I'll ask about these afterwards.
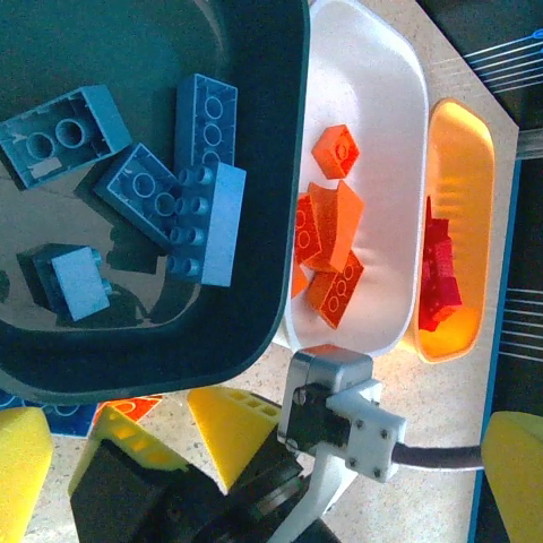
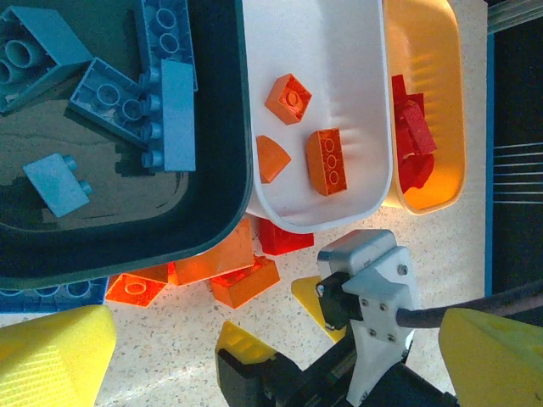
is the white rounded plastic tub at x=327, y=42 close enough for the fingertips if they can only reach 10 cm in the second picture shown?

No

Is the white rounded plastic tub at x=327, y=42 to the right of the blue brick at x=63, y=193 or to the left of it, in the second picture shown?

Right

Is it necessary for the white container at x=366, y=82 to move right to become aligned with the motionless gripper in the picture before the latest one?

No

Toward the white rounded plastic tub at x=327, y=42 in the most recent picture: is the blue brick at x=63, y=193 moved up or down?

Up

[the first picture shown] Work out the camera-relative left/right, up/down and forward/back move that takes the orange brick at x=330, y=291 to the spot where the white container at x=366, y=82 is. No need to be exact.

Right by 3 cm, up by 18 cm, forward by 0 cm

